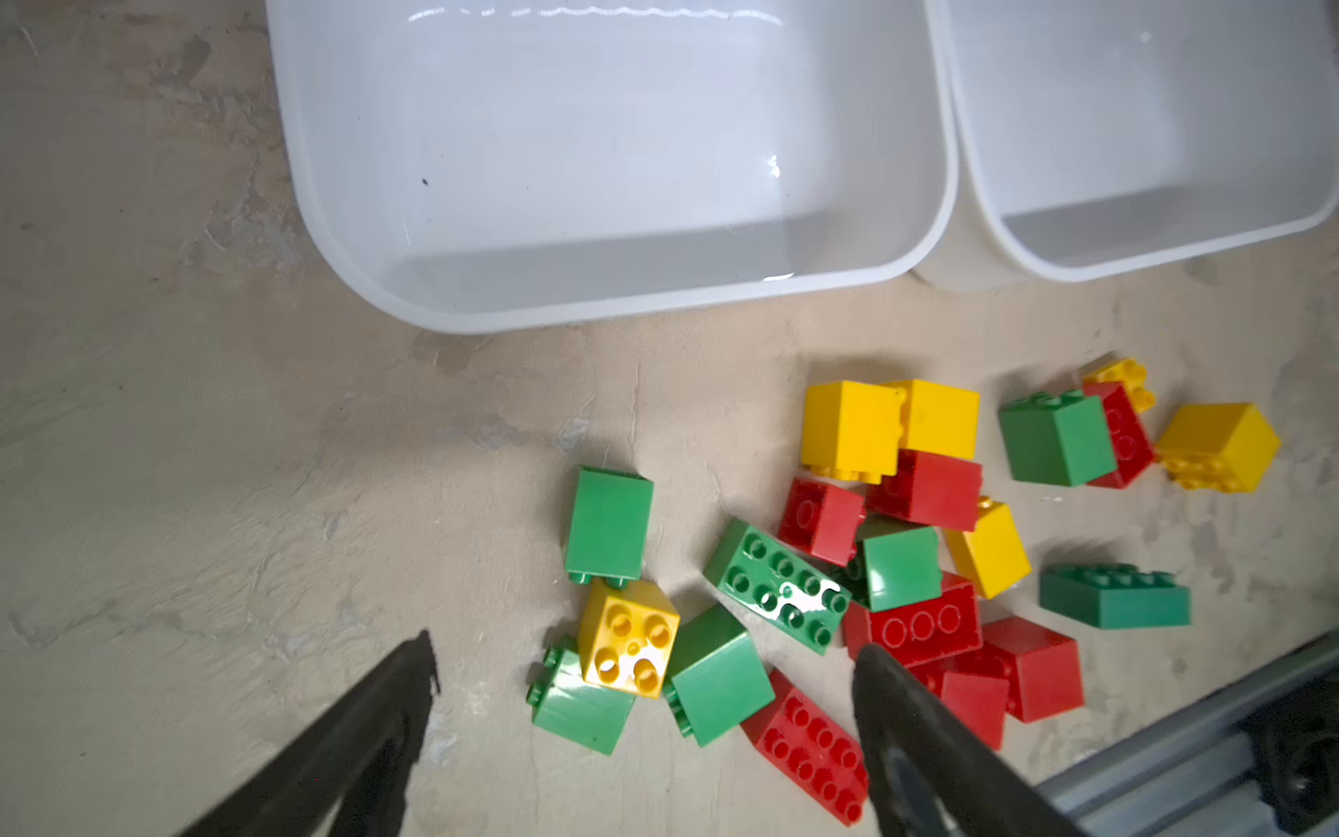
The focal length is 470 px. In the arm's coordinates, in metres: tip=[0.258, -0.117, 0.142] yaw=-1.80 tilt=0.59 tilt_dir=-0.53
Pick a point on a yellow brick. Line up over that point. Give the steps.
Yellow brick: at (630, 623)
Going straight down, the gripper lands at: (592, 564)
Error right in the image: about 0.015 m
Error up in the image: about -0.020 m
Image right, in the arm's axes = (cos(yaw), sin(yaw)) = (cos(-1.80), sin(-1.80)) = (-0.227, -0.974)
Image up, in the arm's axes = (-sin(yaw), cos(yaw)) = (0.974, -0.227)
Move = error right * image right + error up * image up = 0.015 * (-0.227, -0.974) + (-0.020) * (0.974, -0.227) = (-0.023, -0.010) m
New position = tip + move = (0.258, -0.117) + (-0.023, -0.010) = (0.235, -0.127) m
Distance to move = sqrt((-0.023)^2 + (-0.010)^2) = 0.025 m
Lined up already (within 0.02 m)? 0.025 >= 0.02, so no
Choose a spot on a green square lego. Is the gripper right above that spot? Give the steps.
Green square lego: at (718, 687)
Going straight down, the gripper lands at: (592, 564)
Error right in the image: about 0.056 m
Error up in the image: about -0.052 m
Image right, in the arm's axes = (cos(yaw), sin(yaw)) = (cos(-1.80), sin(-1.80)) = (-0.227, -0.974)
Image up, in the arm's axes = (-sin(yaw), cos(yaw)) = (0.974, -0.227)
Move = error right * image right + error up * image up = 0.056 * (-0.227, -0.974) + (-0.052) * (0.974, -0.227) = (-0.063, -0.043) m
New position = tip + move = (0.258, -0.117) + (-0.063, -0.043) = (0.195, -0.160) m
Distance to move = sqrt((-0.063)^2 + (-0.043)^2) = 0.076 m
Lined up (within 0.02 m)? 0.076 >= 0.02, so no
